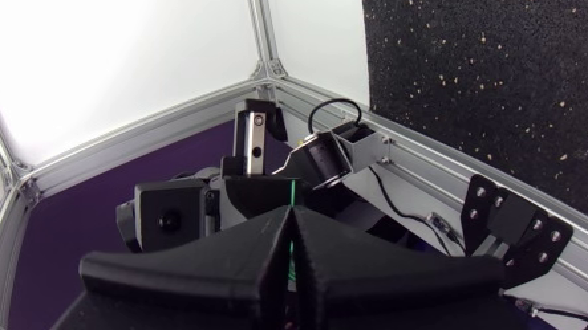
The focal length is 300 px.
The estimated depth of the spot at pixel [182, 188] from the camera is 18.8 centimetres.
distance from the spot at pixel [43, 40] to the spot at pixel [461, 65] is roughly 80.0 centimetres
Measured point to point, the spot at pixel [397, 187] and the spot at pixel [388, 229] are 105.0 centimetres apart.
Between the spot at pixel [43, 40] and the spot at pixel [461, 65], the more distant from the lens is the spot at pixel [43, 40].
